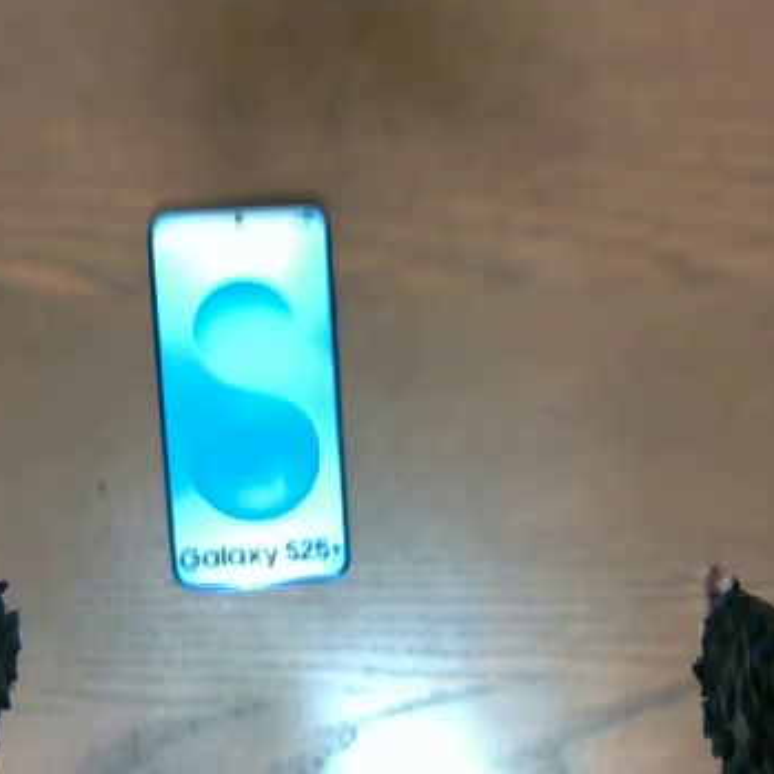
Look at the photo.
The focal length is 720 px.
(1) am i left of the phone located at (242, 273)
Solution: no
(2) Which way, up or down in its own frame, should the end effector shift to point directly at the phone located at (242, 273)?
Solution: down
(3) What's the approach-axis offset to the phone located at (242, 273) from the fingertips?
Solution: around 216mm
